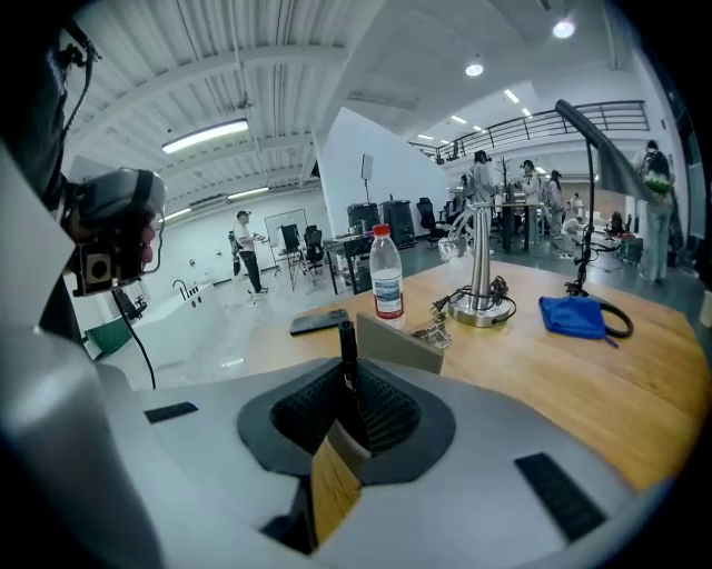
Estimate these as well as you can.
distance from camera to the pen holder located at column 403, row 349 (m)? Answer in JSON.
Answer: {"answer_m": 0.110}
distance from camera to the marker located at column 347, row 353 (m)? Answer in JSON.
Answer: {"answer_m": 0.103}
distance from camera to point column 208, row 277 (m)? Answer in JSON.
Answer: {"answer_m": 4.061}
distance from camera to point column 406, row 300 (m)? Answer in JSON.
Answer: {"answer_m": 0.483}
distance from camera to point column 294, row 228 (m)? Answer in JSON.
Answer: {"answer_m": 3.079}
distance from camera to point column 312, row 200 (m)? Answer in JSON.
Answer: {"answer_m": 4.649}
